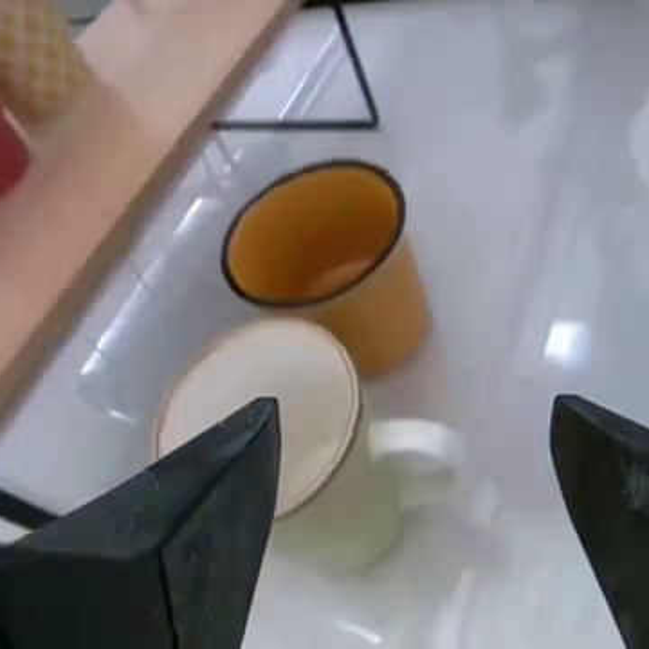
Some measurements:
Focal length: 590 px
Input: How far in front of the tool tip does the cream mug seen at 310,408 sit along the tool axis, ignoring sideways offset, in inches? Just the number.
Output: 4.7
Input: camera to the amber-yellow mug seen at 325,253 distance pls
Answer in inches. Just the number.
Output: 16.1
Input: Identify whether the amber-yellow mug seen at 325,253 is left or right of the gripper in the image.
Output: left
Input: lateral offset of the cream mug seen at 310,408 from the end effector's fingertips. Answer in inches. Just the number. Count right as positive.
Output: -1.3
